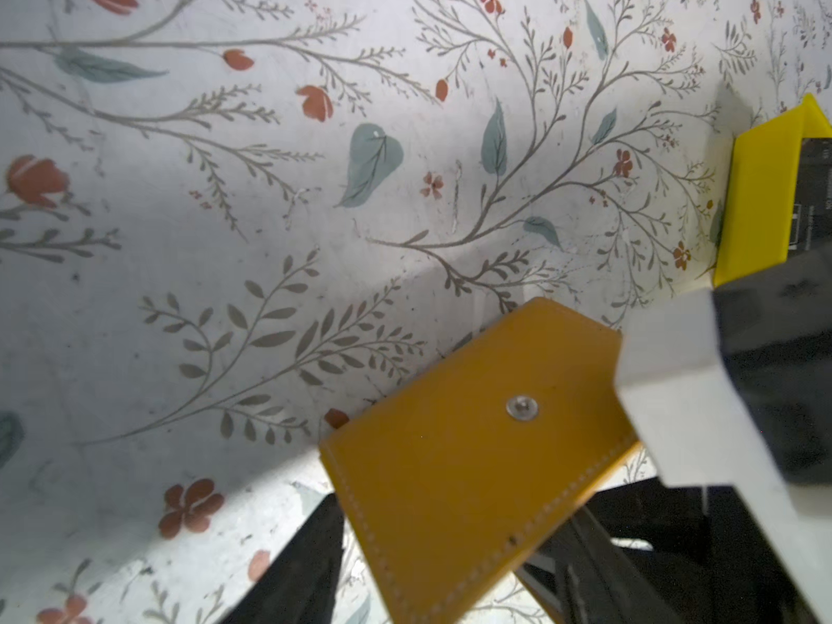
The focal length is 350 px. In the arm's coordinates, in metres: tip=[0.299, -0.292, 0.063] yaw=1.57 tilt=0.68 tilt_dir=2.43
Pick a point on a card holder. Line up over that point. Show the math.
Card holder: pixel (466, 464)
Where the gripper would land: (443, 514)
Gap right in the picture ≈ 0.007 m
Gap up in the picture ≈ 0.011 m
Picture right, in the arm's axes = (cos(yaw), sin(yaw)) = (cos(1.57), sin(1.57)) = (0.001, 1.000)
Picture up, in the arm's axes = (-sin(yaw), cos(yaw)) = (-1.000, 0.001)
Move = gap right × picture right + gap up × picture up = 0.007 × (0.001, 1.000) + 0.011 × (-1.000, 0.001) = (-0.011, 0.007) m
Goal = tip + move = (0.299, -0.292) + (-0.011, 0.007) = (0.288, -0.285) m
Distance to move = √((-0.011)² + 0.007²) = 0.013 m
Lined up to begin with (within 0.02 m)? 0.013 < 0.02, so yes
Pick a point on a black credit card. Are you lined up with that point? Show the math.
Black credit card: pixel (819, 197)
Where the gripper would land: (443, 514)
Gap right in the picture ≈ 0.278 m
Gap up in the picture ≈ 0.124 m
Picture right, in the arm's axes = (cos(yaw), sin(yaw)) = (cos(1.57), sin(1.57)) = (0.001, 1.000)
Picture up, in the arm's axes = (-sin(yaw), cos(yaw)) = (-1.000, 0.001)
Move = gap right × picture right + gap up × picture up = 0.278 × (0.001, 1.000) + 0.124 × (-1.000, 0.001) = (-0.124, 0.278) m
Goal = tip + move = (0.299, -0.292) + (-0.124, 0.278) = (0.175, -0.014) m
Distance to move = √((-0.124)² + 0.278²) = 0.304 m
Lined up (within 0.02 m)? 0.304 ≥ 0.02, so no
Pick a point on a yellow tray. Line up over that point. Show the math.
Yellow tray: pixel (760, 197)
Where the gripper would land: (443, 514)
Gap right in the picture ≈ 0.246 m
Gap up in the picture ≈ 0.125 m
Picture right, in the arm's axes = (cos(yaw), sin(yaw)) = (cos(1.57), sin(1.57)) = (0.001, 1.000)
Picture up, in the arm's axes = (-sin(yaw), cos(yaw)) = (-1.000, 0.001)
Move = gap right × picture right + gap up × picture up = 0.246 × (0.001, 1.000) + 0.125 × (-1.000, 0.001) = (-0.125, 0.246) m
Goal = tip + move = (0.299, -0.292) + (-0.125, 0.246) = (0.174, -0.046) m
Distance to move = √((-0.125)² + 0.246²) = 0.276 m
Lined up to begin with (within 0.02 m)? 0.276 ≥ 0.02, so no
